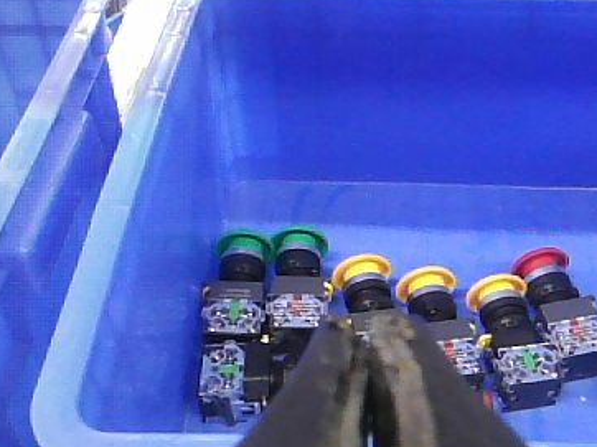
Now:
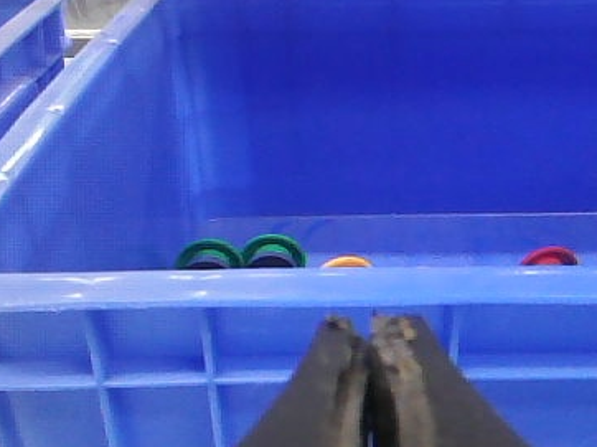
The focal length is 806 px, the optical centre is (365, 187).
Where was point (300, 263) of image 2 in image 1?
[324, 252]
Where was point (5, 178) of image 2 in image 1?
[97, 310]
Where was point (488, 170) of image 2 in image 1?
[498, 151]
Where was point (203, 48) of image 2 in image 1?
[236, 42]
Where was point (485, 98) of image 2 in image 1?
[500, 92]
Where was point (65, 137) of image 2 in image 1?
[133, 229]
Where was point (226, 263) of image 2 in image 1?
[259, 252]
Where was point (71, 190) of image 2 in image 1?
[139, 267]
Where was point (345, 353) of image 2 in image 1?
on the gripper
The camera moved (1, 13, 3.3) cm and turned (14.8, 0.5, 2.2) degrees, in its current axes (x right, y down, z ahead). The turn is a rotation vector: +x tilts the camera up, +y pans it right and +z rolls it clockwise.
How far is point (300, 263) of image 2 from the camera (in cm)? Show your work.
In image 1: (324, 252)
Lens distortion: small
Without the rotation = (324, 252) rotated by (-14.8, -0.5, -2.2) degrees = (321, 473)
Shift in y = 473 - 263 = 210 px
Pixels from centre = 473 - 187 = 286 px
Depth = (focal length * move down - pixels from centre * move ahead) / shift = (806 * 13 - 286 * 3.3) / 210 = (10478 - 943.8) / 210 = 9534.2 / 210 = 45.4 cm
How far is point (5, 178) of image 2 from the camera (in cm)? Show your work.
In image 1: (97, 310)
Lens distortion: small
Without the rotation = (97, 310) rotated by (-14.8, -0.5, -2.2) degrees = (77, 549)
Shift in y = 549 - 178 = 371 px
Pixels from centre = 549 - 187 = 362 px
Depth = (focal length * move down - pixels from centre * move ahead) / shift = (806 * 13 - 362 * 3.3) / 371 = (10478 - 1194.6) / 371 = 9283.4 / 371 = 25.0 cm
